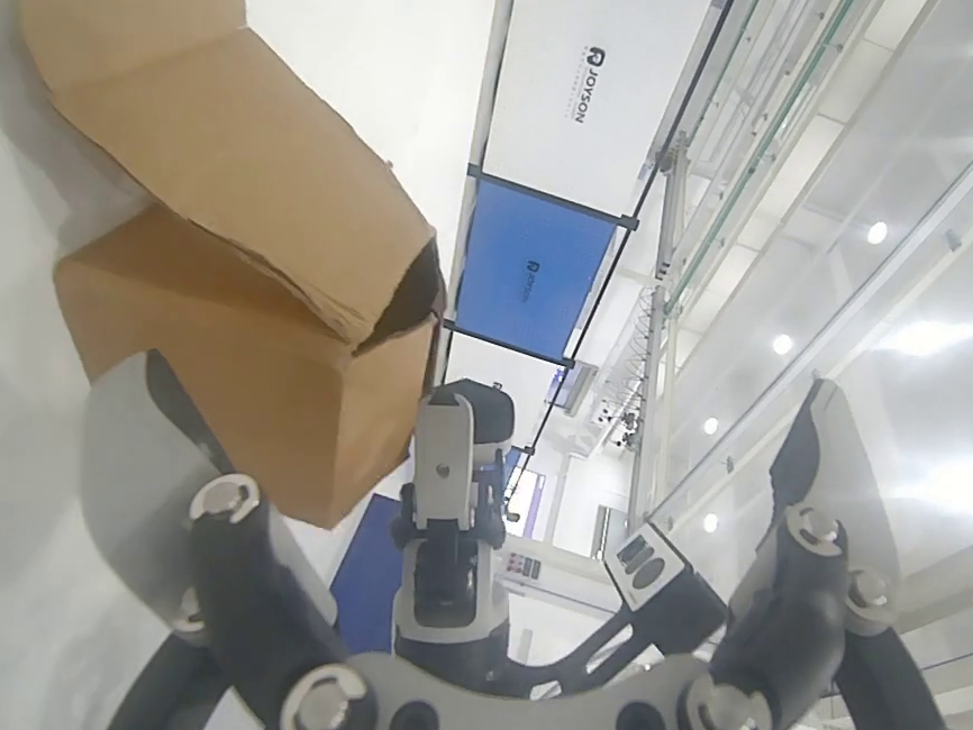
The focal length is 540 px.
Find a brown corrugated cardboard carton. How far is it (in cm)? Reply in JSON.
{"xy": [283, 281], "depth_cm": 13.0}
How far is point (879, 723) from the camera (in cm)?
7.2
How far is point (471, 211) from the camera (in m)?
3.732
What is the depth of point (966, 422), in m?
4.396
